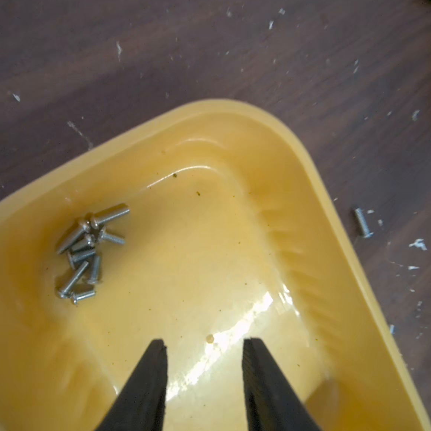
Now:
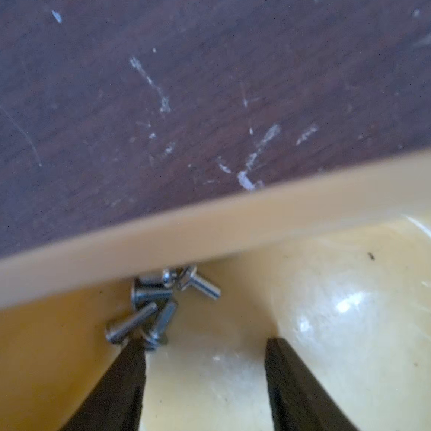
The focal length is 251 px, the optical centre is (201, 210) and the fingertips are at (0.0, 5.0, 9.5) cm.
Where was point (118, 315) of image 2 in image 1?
[66, 278]
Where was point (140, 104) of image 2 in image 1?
[75, 146]
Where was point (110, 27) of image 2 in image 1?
[54, 105]
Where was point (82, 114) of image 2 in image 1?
[35, 153]
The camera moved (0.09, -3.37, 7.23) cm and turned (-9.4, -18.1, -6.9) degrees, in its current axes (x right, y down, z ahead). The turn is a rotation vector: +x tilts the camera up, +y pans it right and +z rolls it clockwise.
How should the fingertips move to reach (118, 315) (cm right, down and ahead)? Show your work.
Same point in image 1: (66, 278)
Lens distortion: small
With the camera's turn undone = (66, 278) rotated by (9.4, 18.1, 6.9) degrees = (154, 220)
Parallax in y = 220 - 315 = -95 px
Pixels from centre = 220 - 210 = 10 px
Depth = (focal length * move down - pixels from centre * move ahead) / parallax = (251 * (-3.37) - 10 * 7.23) / (-95) = (-845.87 - 72.3) / (-95) = -918.17 / (-95) = 9.7 cm
Right of the camera ≈ -3.2 cm
Down from the camera ≈ 3.8 cm
From the fingertips = (right, down, depth) - fingertips = (-3.2, 3.8, 9.7) - (0.0, 5.0, 9.5) = (-3.2, -1.2, 0.2) cm
Between the fingers? maybe
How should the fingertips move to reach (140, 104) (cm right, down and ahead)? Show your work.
Same point in image 1: (75, 146)
Lens distortion: small
With the camera's turn undone = (75, 146) rotated by (9.4, 18.1, 6.9) degrees = (169, 98)
Parallax in x = 169 - 140 = 29 px
Pixels from centre = 169 - 201 = -32 px
Depth = (focal length * move right - pixels from centre * move ahead) / parallax = (251 * 0.09 - (-32) * 7.23) / 29 = (22.59 - (-231.36)) / 29 = 253.95 / 29 = 8.8 cm
Right of the camera ≈ -2.1 cm
Down from the camera ≈ -3.4 cm
From the fingertips = (right, down, depth) - fingertips = (-2.1, -3.4, 8.8) - (0.0, 5.0, 9.5) = (-2.1, -8.4, -0.7) cm
Between the fingers? no
